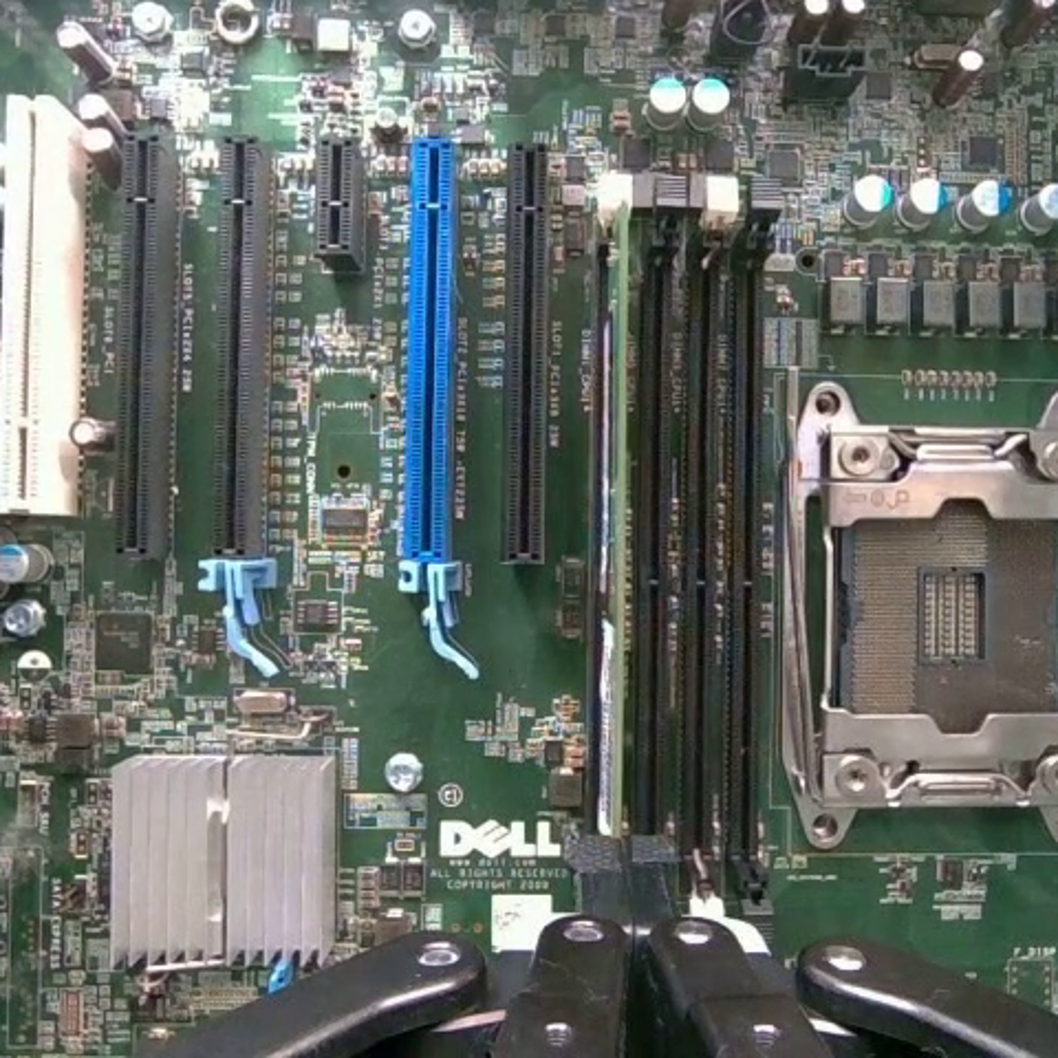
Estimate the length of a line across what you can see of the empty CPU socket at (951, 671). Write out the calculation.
True size ≈ 8.2 cm
Edges: (950, 434), (953, 806)
Apparent size = sqrt((953 - 950)^2 + (806 - 434)^2) = 372 px
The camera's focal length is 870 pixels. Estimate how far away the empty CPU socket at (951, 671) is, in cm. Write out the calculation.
Depth = focal length * true size / apparent size = 870 * 8.2 / 372 = 19.2 cm
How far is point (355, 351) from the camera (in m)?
0.192
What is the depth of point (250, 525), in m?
0.184
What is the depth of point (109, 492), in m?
0.190
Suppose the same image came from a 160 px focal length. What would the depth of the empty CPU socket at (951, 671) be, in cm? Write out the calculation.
Depth = focal length * true size / apparent size = 160 * 8.2 / 372 = 3.5 cm
